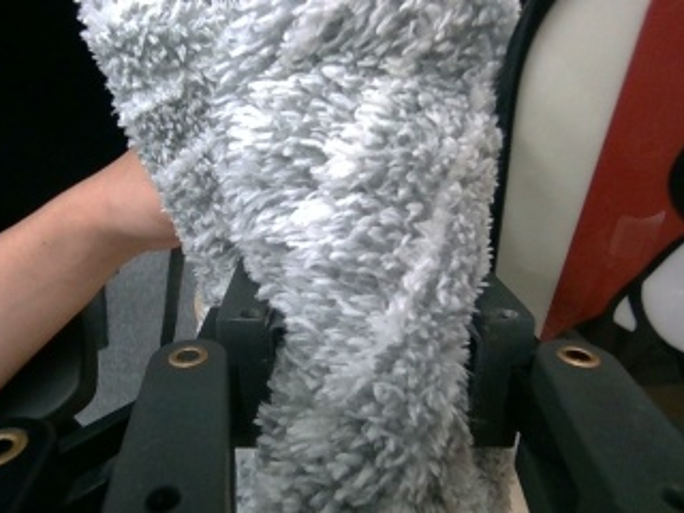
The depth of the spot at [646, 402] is 6.3cm.
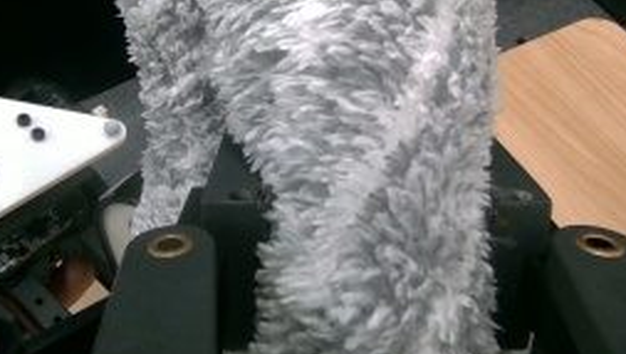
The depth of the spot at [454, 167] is 7.4cm.
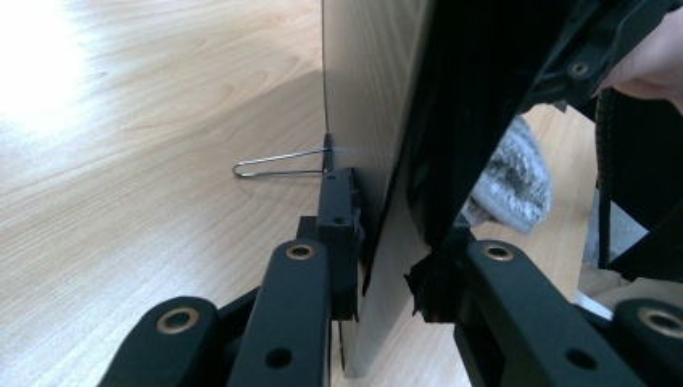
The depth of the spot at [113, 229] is 20.8cm.
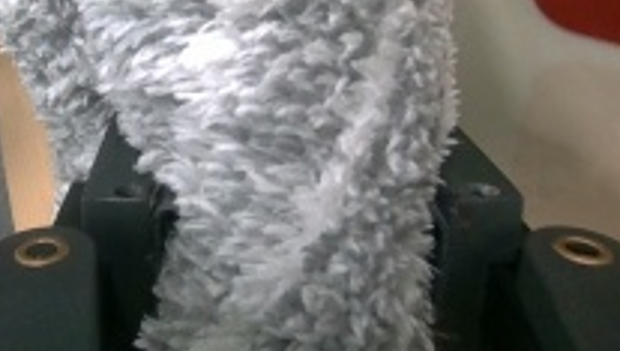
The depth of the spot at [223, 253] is 7.6cm.
